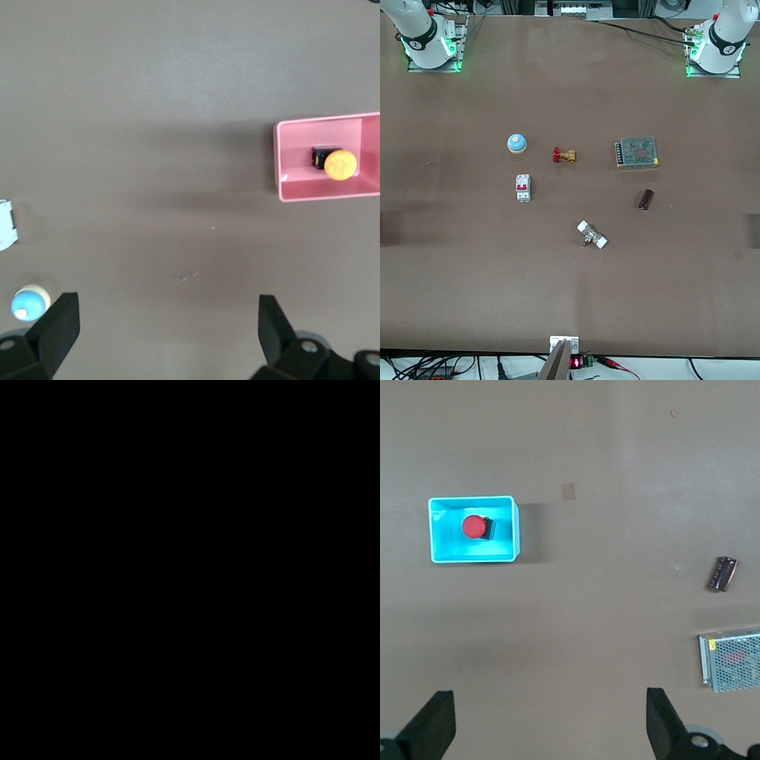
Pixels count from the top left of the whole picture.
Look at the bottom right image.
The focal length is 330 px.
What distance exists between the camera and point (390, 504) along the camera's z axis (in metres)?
0.614

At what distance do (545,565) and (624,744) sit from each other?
38.5cm

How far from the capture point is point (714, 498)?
58.8 centimetres

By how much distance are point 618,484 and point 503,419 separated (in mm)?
242

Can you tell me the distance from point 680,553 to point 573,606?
223mm

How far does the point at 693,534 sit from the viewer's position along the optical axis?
595 millimetres

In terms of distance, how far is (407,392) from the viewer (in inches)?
23.44

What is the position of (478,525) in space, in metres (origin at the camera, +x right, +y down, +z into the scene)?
(-0.149, -0.072, 0.532)

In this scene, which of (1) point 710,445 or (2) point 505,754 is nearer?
(1) point 710,445

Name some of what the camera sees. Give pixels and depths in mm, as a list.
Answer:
- cyan box (515, 528): 556 mm
- red button (474, 525): 532 mm

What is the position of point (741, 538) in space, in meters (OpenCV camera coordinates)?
(0.316, -0.057, 0.592)

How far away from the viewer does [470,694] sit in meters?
0.638

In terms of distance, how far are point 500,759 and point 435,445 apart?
0.623 metres

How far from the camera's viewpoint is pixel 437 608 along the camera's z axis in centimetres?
62.7

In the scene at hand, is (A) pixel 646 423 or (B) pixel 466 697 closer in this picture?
(A) pixel 646 423

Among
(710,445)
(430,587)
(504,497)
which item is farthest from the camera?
(430,587)

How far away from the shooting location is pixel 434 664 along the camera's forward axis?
636 mm

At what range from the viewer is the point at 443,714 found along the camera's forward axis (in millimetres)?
137
